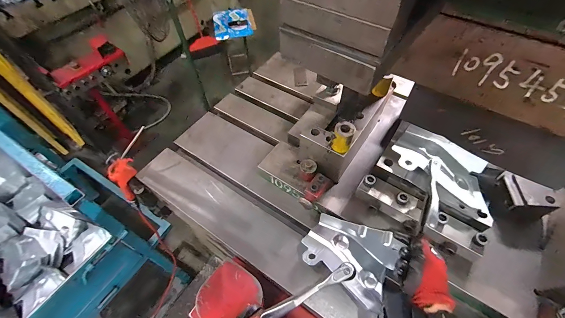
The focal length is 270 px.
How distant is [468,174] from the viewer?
1.873ft

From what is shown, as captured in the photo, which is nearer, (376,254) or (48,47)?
(376,254)

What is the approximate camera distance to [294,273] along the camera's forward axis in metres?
0.560

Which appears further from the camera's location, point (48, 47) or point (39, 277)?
point (48, 47)

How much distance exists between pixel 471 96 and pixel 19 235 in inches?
48.19

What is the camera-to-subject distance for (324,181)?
606 mm

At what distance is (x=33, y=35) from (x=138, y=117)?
2.325 feet

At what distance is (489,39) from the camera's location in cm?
25.9

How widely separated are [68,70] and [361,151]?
53.39 inches

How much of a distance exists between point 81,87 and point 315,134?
4.176 ft

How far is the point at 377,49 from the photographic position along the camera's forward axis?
0.169 m

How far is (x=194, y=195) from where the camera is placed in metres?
0.658

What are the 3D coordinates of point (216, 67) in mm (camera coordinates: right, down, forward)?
(-529, -735, 2140)

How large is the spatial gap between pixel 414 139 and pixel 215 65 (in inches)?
74.16

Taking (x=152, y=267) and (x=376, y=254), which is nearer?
(x=376, y=254)

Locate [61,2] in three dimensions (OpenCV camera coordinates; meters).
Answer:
(-1.034, -0.733, 1.238)

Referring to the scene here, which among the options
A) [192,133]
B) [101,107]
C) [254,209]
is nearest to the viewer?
[254,209]

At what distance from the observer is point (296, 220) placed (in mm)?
632

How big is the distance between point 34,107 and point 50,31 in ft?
3.687

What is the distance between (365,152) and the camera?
0.677 meters

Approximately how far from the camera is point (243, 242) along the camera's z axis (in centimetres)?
61.9

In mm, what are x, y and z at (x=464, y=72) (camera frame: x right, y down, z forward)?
(200, -94, 290)

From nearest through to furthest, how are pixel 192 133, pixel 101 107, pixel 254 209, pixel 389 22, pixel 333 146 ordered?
pixel 389 22 → pixel 333 146 → pixel 254 209 → pixel 192 133 → pixel 101 107
